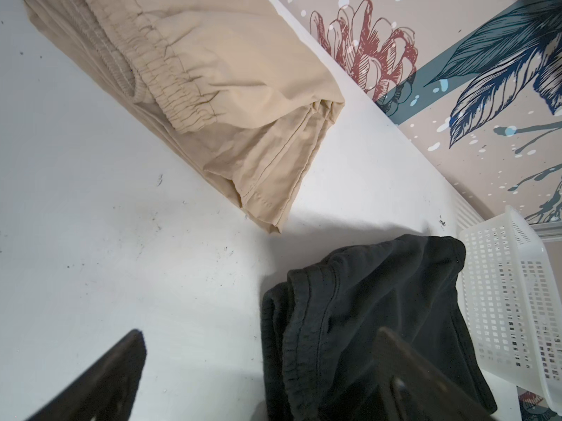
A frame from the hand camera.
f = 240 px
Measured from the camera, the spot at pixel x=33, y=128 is 167 millimetres away.
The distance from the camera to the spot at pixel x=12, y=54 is 167 millimetres.
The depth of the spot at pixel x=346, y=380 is 260 millimetres.
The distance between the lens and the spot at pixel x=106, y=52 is 193 millimetres.
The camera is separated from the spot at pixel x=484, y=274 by 555 millimetres.
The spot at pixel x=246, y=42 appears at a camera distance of 266 millimetres.
